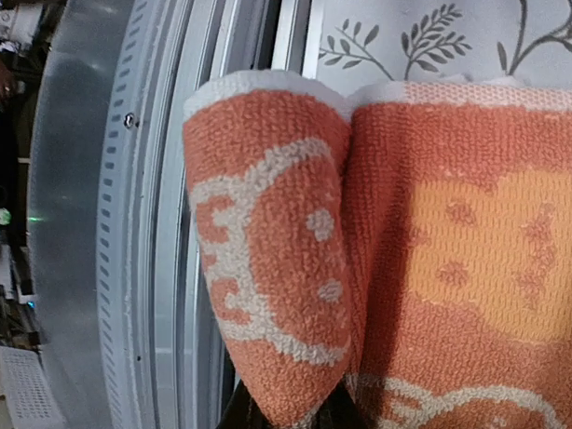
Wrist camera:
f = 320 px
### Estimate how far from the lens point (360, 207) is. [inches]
It's about 3.0 in away.

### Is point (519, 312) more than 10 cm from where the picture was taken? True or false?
False.

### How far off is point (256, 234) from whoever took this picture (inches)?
Around 2.4 in.

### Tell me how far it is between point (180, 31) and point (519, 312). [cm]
Around 19.5 cm, point to point.

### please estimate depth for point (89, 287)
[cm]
Depth: 22.9 cm.

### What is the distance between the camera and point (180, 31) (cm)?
15.3 cm.

